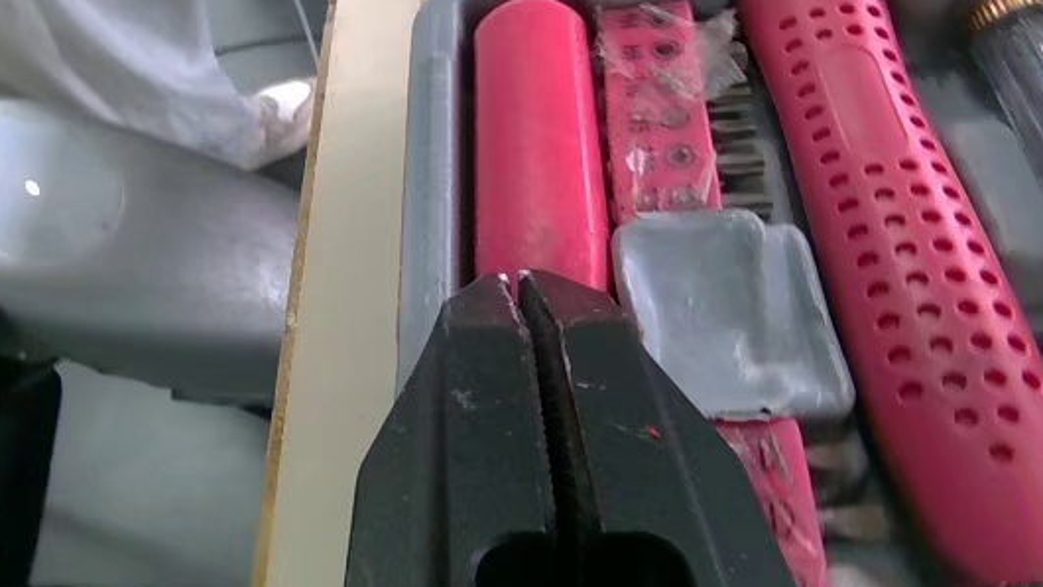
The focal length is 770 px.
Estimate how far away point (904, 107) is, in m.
0.117
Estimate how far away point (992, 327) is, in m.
0.097
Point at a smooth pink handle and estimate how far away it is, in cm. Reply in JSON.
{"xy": [957, 396], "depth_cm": 9.4}
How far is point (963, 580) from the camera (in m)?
0.088
